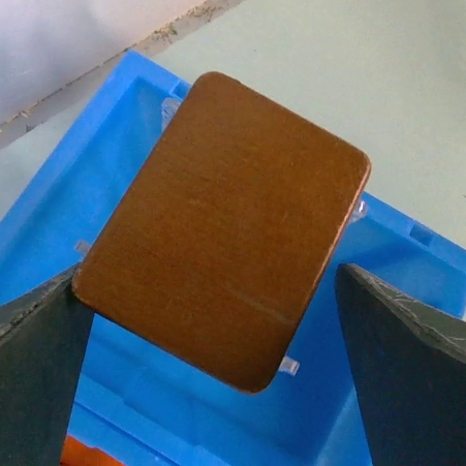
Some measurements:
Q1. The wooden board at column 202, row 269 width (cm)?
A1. 5.7

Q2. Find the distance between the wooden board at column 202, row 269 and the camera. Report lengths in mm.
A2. 118

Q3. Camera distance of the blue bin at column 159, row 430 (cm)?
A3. 18.9

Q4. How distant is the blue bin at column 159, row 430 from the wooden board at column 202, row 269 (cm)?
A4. 10.7

